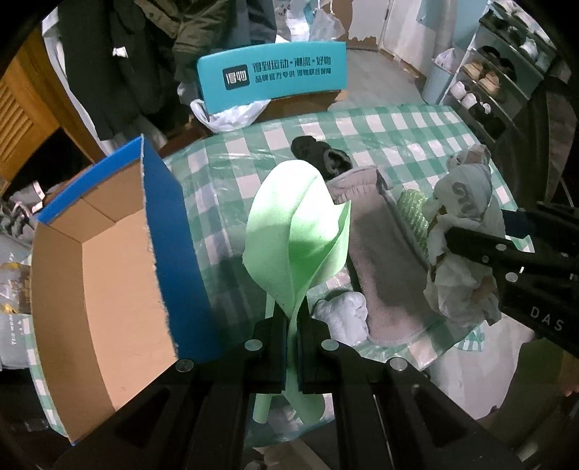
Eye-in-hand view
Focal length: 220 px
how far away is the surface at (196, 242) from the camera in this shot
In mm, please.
253 mm.
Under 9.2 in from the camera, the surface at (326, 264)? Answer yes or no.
Yes.
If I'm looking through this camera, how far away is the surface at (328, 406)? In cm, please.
18.5 cm.
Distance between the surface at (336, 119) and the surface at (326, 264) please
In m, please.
0.296 m.
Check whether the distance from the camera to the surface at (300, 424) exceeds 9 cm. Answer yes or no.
Yes.
